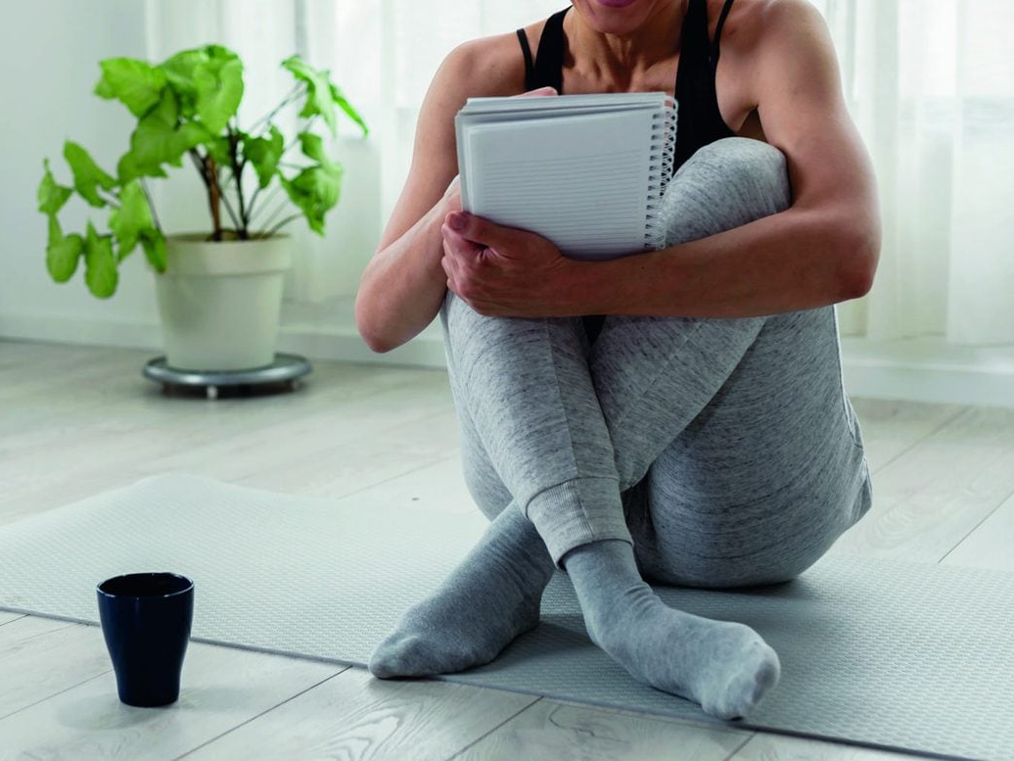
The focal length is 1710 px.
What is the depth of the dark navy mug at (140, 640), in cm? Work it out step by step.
Endpoints: (145, 571), (145, 708)
Real size ≈ 10.2 cm
Apparent size = 708 - 571 = 137 px
Depth = focal length × real size / apparent size = 1710 × 10.2 / 137 = 127.3 cm
